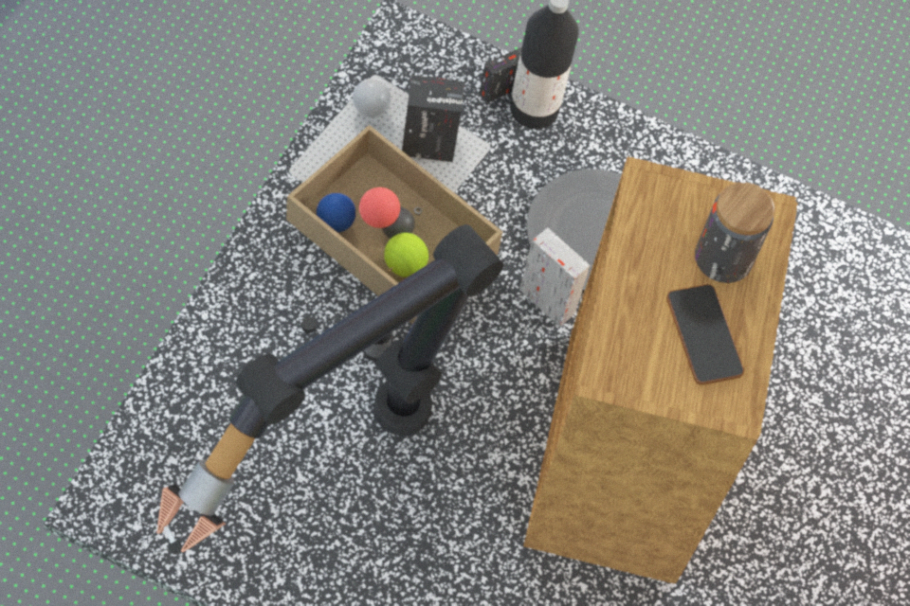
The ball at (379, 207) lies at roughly 3.1 m from the camera.
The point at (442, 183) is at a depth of 3.1 m.
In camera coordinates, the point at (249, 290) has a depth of 3.1 m.
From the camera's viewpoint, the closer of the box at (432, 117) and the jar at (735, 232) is the jar.
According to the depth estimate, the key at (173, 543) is 2.8 m from the camera.
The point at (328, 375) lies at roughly 3.0 m from the camera.
